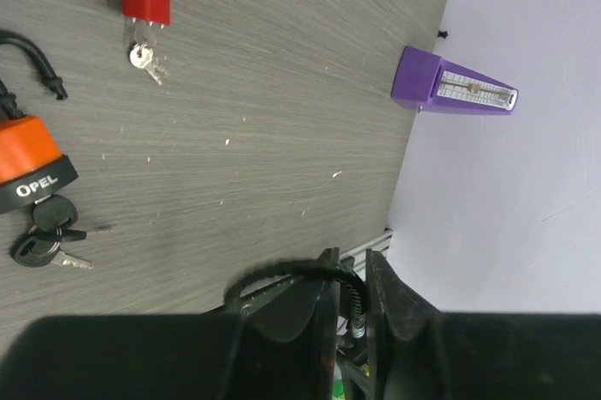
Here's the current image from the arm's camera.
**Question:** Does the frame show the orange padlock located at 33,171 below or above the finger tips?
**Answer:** Above.

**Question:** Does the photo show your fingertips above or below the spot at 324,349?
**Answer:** Above.

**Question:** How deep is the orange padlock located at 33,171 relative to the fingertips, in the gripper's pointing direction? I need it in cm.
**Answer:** 6.7 centimetres.

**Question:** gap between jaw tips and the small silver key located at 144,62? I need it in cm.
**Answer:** 22.2 centimetres.

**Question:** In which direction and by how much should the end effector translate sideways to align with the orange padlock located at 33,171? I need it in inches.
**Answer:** 7.0 inches left.

